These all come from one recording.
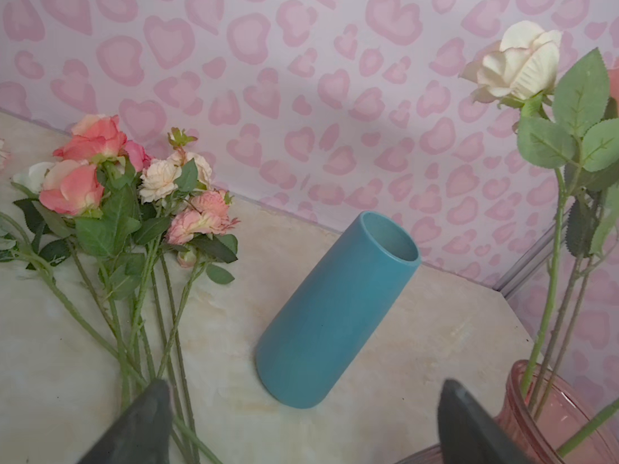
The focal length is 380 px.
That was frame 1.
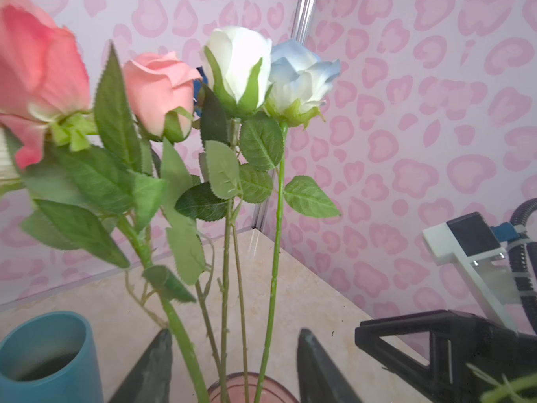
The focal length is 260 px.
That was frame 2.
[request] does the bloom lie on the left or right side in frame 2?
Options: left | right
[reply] left
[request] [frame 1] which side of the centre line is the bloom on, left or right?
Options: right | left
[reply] right
